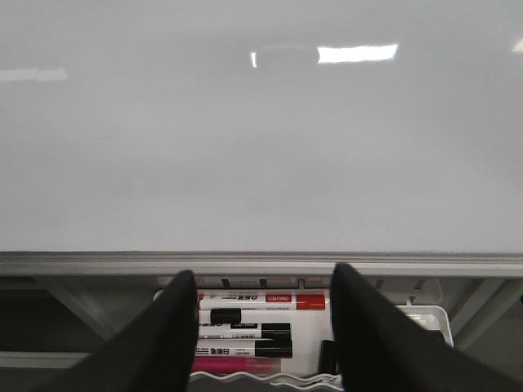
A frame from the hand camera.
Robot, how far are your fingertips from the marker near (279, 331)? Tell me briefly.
The separation between the fingertips and the marker near (279, 331) measures 32 cm.
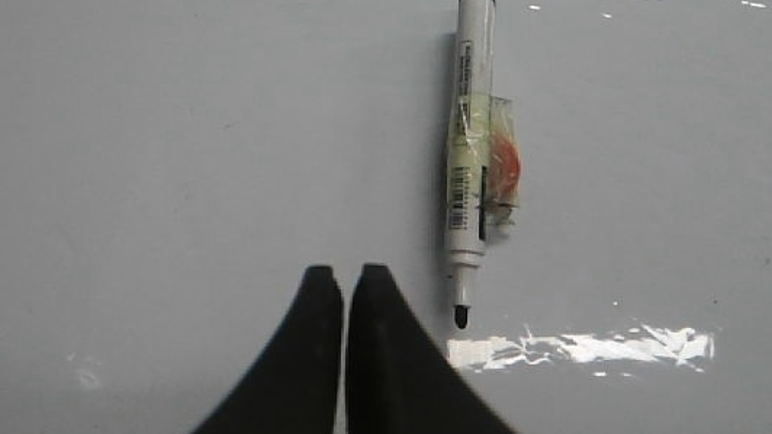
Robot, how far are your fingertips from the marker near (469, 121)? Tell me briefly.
The separation between the fingertips and the marker near (469, 121) measures 16 cm.
